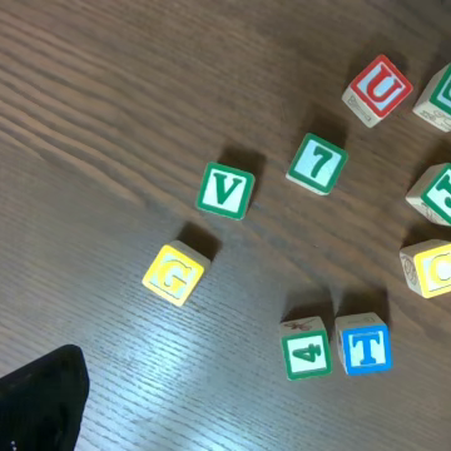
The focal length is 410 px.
(1) If the goal is alignment with the B-sided cube located at column 378, row 88, is the correct sideways move for the gripper right or left? Answer in JSON.
Solution: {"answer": "right"}
(2) Is the yellow cube located at column 178, row 267 currently left of the gripper? Answer in JSON.
Solution: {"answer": true}
(3) in the photo, does the B-sided cube located at column 378, row 88 have to go down or up to get to the yellow cube located at column 178, row 267? Answer in JSON.
Solution: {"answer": "down"}
